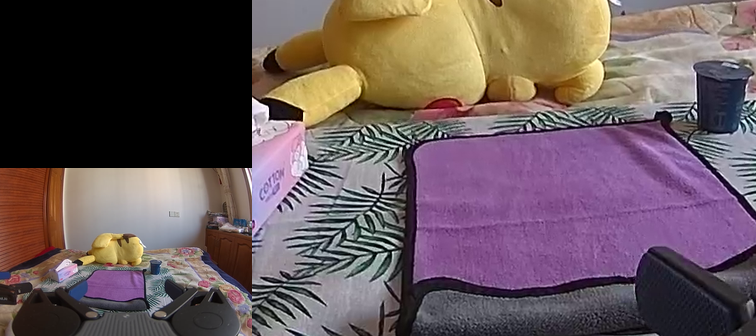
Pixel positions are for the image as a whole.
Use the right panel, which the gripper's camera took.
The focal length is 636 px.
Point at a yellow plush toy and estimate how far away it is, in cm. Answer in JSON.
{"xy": [464, 28], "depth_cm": 77.3}
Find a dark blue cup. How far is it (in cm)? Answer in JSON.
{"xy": [720, 96], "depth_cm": 60.4}
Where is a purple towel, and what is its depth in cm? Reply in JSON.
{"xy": [559, 198], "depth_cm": 50.8}
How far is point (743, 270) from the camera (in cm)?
36.8
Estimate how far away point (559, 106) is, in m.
0.803
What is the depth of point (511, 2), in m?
0.780
